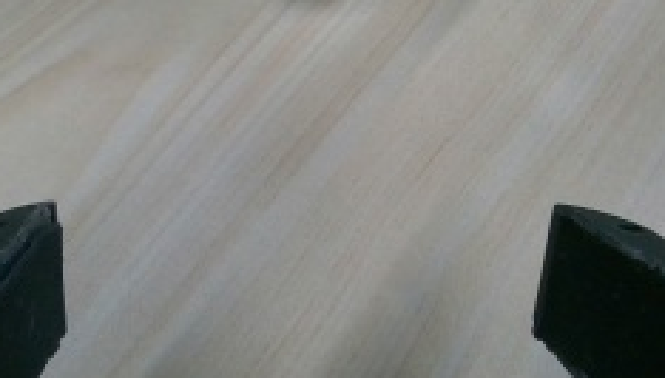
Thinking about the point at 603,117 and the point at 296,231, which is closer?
the point at 296,231

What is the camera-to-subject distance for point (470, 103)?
0.552 feet

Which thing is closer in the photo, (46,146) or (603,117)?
(46,146)

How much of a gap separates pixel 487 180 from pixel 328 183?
39mm

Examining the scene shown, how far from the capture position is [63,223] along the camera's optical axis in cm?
13.8

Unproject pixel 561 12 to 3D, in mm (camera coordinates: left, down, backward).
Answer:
(-64, -50, -187)

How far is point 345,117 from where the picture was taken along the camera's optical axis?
0.161 metres

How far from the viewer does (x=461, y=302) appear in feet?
0.467

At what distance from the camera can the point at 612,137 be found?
168 millimetres

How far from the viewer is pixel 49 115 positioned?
0.151m

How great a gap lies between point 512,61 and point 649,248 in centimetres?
11.3

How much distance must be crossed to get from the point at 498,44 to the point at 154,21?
0.314 feet

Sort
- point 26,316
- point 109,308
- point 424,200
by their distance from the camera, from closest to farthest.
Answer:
1. point 26,316
2. point 109,308
3. point 424,200

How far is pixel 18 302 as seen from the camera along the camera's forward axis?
0.237ft

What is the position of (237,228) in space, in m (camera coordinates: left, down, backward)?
(0.023, 0.009, -0.143)

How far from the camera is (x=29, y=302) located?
7.6cm

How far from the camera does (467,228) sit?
151mm

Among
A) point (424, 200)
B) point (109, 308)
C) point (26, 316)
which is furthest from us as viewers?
point (424, 200)

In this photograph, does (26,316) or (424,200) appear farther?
(424,200)

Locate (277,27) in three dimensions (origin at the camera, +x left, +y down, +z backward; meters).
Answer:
(0.016, -0.045, -0.172)

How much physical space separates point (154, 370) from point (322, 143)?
0.068 metres

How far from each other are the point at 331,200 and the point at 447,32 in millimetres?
63

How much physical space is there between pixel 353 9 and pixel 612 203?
0.084 m
